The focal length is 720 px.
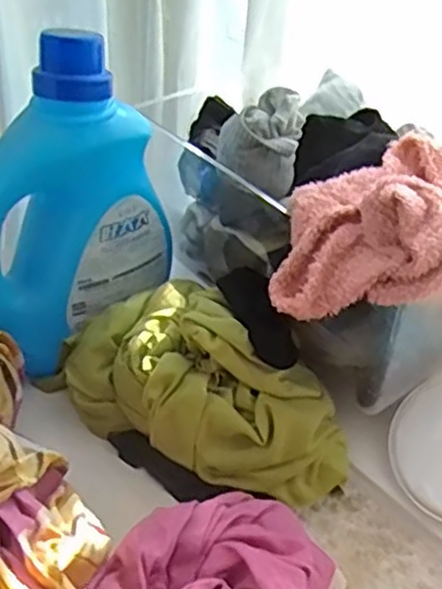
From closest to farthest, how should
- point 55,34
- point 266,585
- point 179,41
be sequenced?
point 266,585 < point 55,34 < point 179,41

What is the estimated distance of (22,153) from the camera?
0.560 m

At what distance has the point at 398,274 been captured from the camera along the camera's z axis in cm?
45.6

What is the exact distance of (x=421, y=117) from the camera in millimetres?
844

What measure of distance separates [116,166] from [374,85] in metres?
0.376

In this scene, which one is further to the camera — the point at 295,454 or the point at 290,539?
the point at 295,454

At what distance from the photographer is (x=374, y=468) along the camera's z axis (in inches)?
22.89

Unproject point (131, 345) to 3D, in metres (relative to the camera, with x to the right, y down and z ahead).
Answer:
(-0.069, 0.039, 0.565)

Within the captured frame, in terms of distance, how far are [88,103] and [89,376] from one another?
219 mm

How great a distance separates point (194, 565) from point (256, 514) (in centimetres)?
5.2

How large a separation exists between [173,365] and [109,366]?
0.062 meters

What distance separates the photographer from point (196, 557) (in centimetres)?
46.3

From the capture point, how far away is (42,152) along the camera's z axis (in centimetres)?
55.6

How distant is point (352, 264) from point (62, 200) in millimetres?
242

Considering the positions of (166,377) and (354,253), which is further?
(166,377)

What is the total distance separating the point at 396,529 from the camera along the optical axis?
55.2cm

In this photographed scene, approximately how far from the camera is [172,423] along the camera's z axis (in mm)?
564

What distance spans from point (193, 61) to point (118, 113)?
9.35 inches

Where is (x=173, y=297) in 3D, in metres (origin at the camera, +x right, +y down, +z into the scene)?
(-0.041, 0.003, 0.630)

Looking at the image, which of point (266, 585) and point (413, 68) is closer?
point (266, 585)

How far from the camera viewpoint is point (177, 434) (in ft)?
1.850

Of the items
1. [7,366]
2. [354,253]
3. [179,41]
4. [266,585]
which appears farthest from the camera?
[179,41]

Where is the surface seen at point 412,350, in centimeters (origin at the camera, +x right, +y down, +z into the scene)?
(14.8, 4.3, 55.1)
